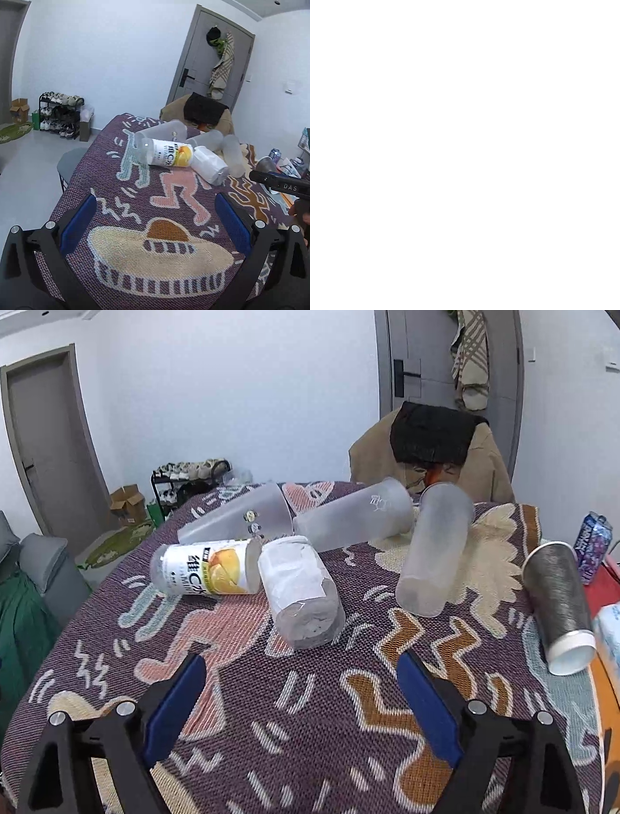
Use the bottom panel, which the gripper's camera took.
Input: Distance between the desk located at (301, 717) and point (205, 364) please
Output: That's roughly 196.6 cm.
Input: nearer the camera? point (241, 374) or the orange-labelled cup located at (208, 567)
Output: The orange-labelled cup located at (208, 567) is in front.
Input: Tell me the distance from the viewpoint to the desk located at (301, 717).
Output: 18.8 cm.
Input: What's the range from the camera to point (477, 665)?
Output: It's 20.6 cm away.
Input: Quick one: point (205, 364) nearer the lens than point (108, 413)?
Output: yes
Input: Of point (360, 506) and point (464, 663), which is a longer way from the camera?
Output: It would be point (360, 506).
